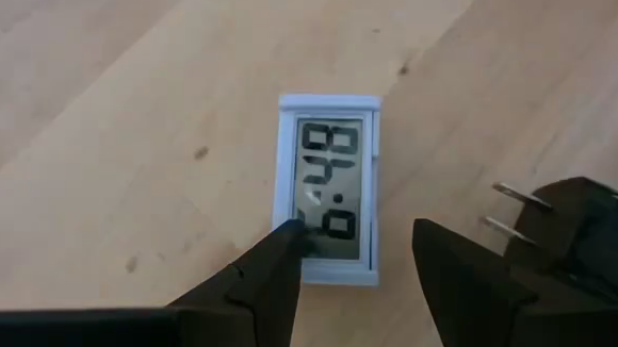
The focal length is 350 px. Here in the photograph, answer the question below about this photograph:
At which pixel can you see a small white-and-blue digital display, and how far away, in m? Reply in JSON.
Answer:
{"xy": [328, 189], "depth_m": 0.116}

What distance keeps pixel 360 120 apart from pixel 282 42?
5.3 centimetres

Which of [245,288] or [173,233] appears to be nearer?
[245,288]

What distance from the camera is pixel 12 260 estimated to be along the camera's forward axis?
0.132 m

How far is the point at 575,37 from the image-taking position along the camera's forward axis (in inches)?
5.35

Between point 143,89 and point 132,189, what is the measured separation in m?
0.041

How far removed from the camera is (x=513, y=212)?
12.4cm

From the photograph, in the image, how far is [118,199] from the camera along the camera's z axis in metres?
0.134

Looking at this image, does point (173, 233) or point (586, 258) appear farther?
point (173, 233)

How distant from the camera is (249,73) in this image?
14.1 cm

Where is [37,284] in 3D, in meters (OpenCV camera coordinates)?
(-0.099, 0.041, 0.130)

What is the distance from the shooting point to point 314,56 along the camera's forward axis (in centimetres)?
14.1

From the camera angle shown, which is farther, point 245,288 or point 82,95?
point 82,95

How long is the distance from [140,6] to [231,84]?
0.183 feet

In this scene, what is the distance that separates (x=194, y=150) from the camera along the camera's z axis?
0.137 m

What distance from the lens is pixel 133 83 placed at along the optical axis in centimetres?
14.4

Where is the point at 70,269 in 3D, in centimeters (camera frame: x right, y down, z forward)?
(-8.8, 3.6, 13.0)

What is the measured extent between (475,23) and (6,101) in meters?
0.196
